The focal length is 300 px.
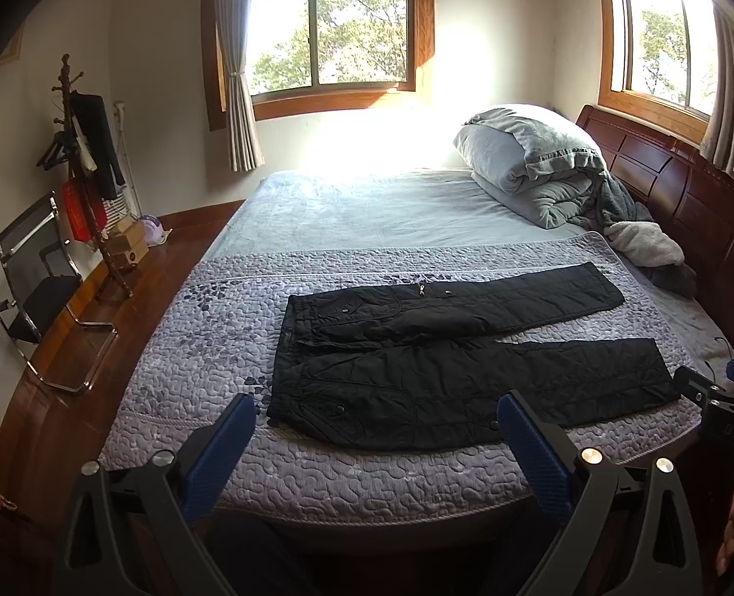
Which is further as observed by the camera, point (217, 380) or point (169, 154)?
point (169, 154)

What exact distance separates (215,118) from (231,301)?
1.897 meters

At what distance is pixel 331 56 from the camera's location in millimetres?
1667

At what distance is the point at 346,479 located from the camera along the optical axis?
1.339 feet

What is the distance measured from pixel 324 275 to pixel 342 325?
0.801ft

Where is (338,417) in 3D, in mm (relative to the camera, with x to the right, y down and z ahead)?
(-48, 200, 477)

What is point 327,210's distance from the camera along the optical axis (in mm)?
1224

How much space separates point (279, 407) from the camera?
19.01 inches

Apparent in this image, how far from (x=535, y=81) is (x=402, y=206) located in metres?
1.845

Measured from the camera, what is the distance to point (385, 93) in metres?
1.793

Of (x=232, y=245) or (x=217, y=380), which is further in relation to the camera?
(x=232, y=245)

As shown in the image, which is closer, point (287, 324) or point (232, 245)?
point (287, 324)

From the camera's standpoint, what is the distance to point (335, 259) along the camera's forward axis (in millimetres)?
929

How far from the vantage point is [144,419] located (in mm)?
463

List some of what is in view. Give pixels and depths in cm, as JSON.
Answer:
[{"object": "bed", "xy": [377, 484], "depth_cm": 40.1}]

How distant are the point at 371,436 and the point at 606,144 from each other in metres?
1.970

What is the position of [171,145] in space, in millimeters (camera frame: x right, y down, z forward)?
(-1594, -1251, 1838)

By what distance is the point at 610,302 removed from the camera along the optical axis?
0.677 meters
